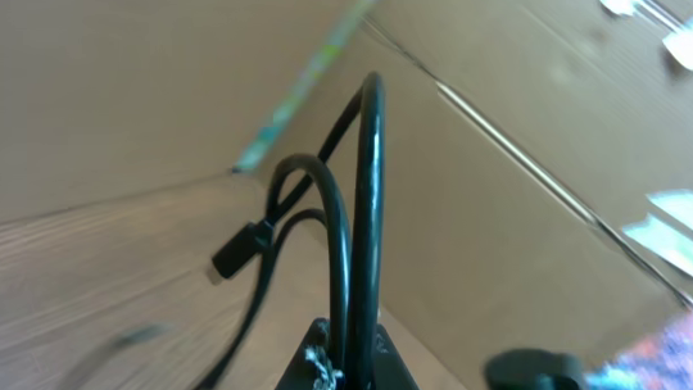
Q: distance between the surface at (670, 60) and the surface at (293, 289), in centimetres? 74.3 cm
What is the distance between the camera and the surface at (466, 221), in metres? 0.823 m
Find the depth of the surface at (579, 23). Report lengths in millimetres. 684 mm
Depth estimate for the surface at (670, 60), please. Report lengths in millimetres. 643 mm
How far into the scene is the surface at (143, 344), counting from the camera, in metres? 0.534 m
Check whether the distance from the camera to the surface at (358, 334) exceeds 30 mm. yes
